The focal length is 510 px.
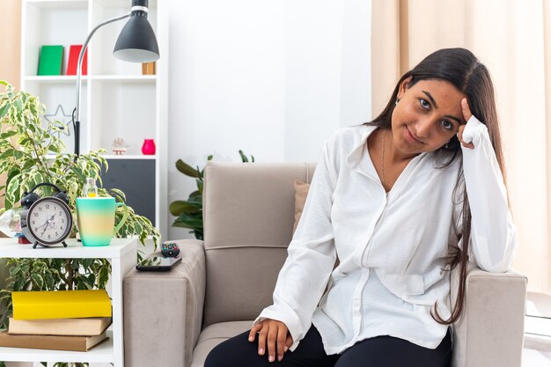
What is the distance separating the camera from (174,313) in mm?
1271

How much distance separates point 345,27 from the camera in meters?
2.99

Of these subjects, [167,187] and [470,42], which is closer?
[470,42]

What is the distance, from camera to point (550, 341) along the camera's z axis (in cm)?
239

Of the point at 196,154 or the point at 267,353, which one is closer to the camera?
the point at 267,353

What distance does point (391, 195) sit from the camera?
1.29 m

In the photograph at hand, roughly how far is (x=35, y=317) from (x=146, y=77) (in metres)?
1.81

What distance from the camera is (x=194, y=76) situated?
3098mm

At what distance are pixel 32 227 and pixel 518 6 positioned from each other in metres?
2.28

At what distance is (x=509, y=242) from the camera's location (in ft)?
3.88

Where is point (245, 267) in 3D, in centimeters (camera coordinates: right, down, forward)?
(-10, 28, 172)

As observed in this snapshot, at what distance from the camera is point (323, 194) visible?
137 cm

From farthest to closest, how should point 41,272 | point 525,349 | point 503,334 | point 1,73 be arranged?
point 1,73, point 525,349, point 41,272, point 503,334

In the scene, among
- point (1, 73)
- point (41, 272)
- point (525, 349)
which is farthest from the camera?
point (1, 73)

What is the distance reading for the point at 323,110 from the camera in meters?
3.04

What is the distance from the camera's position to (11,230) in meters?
1.43

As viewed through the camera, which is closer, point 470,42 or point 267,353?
point 267,353

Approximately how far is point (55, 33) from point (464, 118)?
273cm

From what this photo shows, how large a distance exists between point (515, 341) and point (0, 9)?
125 inches

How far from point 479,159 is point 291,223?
0.73m

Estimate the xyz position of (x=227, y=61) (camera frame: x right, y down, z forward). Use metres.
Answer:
(-0.29, -0.73, 3.09)

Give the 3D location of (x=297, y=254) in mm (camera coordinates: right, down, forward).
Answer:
(55, 183, 1318)

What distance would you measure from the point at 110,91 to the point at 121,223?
5.89ft
